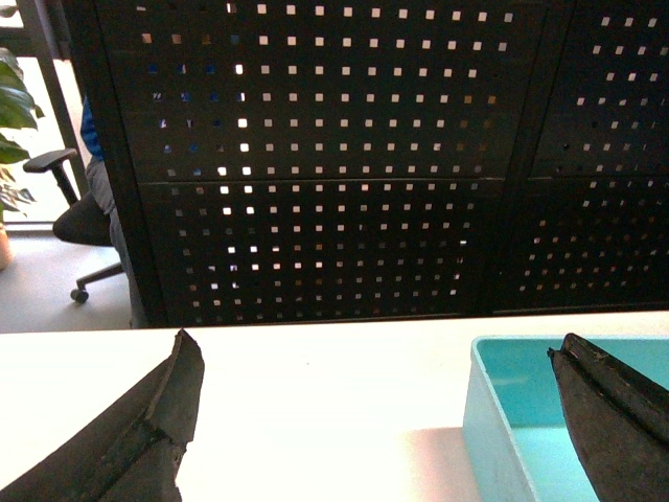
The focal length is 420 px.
Q: Which would the camera see as farther away: the spot at pixel (375, 296) or the spot at pixel (349, 90)?
A: My answer is the spot at pixel (375, 296).
Q: how much deeper in the frame is the spot at pixel (572, 266) than the spot at pixel (575, 415)
Report lengths in centimetres. Round it.
A: 74 centimetres.
Q: How far does the spot at pixel (573, 215) lie from the point of view of this shot? Report lengths in centimetres. Round it.
A: I'd say 78 centimetres.
Q: What is the depth value of the spot at pixel (266, 213)? Report lengths in centimetres. Round it.
A: It's about 69 centimetres away.
Q: Depth of the spot at pixel (650, 32) from the viewer? Report lengths in centimetres. Round it.
A: Around 62 centimetres.
